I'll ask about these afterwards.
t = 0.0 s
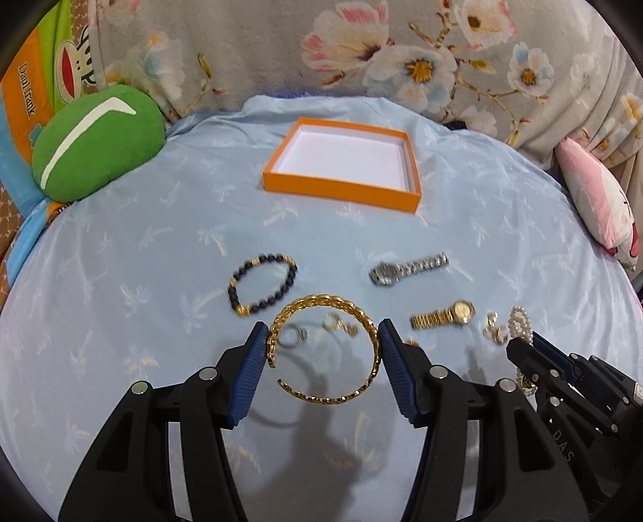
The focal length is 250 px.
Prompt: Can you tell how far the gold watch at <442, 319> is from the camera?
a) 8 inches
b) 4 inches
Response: a) 8 inches

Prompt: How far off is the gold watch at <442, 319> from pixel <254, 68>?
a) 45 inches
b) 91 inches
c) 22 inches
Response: c) 22 inches

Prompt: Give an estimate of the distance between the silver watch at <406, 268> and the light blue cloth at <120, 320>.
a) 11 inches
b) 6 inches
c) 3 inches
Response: a) 11 inches

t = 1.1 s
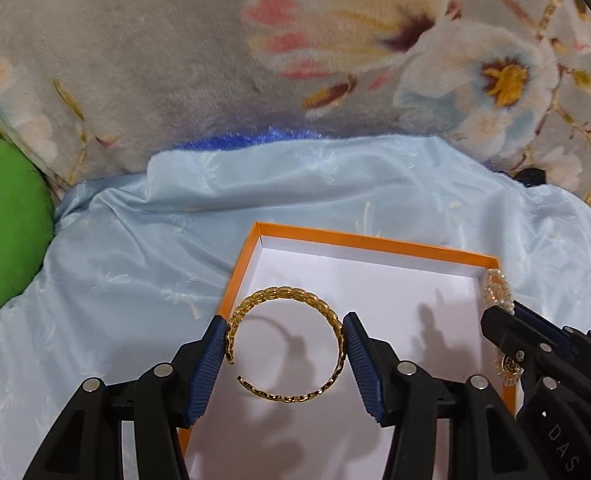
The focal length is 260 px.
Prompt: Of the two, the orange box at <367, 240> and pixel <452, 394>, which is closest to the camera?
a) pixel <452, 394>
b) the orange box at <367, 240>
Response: a) pixel <452, 394>

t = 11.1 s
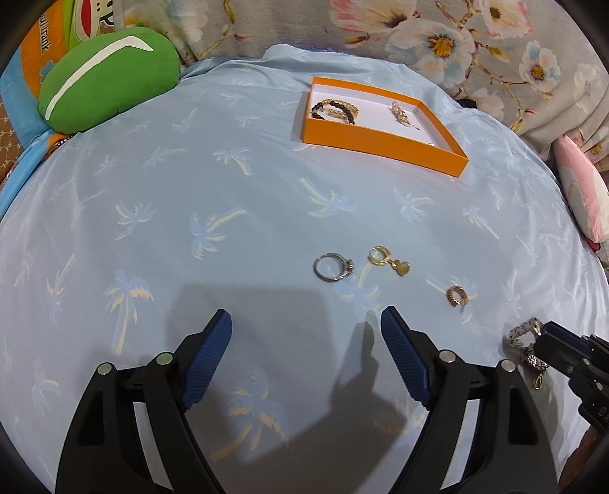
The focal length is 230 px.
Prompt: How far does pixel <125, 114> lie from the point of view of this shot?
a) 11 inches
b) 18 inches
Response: a) 11 inches

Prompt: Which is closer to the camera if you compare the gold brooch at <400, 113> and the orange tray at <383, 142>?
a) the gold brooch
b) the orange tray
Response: b) the orange tray

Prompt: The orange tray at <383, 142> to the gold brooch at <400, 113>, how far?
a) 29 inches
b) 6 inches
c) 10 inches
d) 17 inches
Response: b) 6 inches

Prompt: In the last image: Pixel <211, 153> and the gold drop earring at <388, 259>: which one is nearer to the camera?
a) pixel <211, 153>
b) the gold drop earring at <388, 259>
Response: b) the gold drop earring at <388, 259>

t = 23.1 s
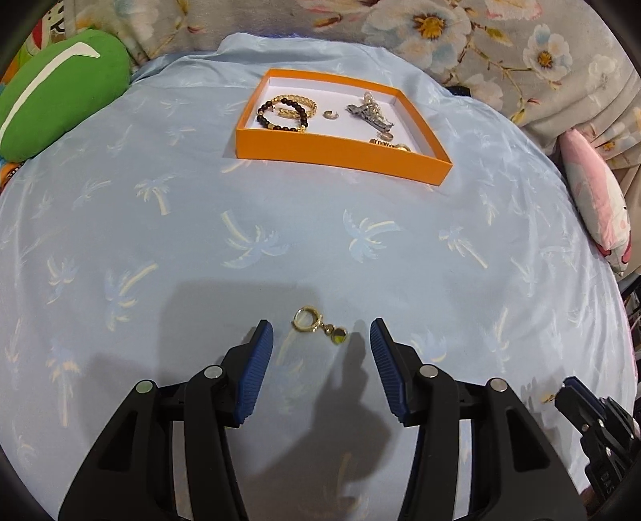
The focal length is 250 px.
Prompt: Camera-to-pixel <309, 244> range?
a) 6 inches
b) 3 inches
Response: a) 6 inches

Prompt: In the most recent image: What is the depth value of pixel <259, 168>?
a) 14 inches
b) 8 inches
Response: b) 8 inches

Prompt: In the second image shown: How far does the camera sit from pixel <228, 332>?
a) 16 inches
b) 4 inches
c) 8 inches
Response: b) 4 inches

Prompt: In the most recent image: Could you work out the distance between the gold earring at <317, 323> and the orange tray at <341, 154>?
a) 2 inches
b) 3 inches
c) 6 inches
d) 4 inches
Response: c) 6 inches

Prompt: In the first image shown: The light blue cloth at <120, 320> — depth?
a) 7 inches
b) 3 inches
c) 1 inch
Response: a) 7 inches

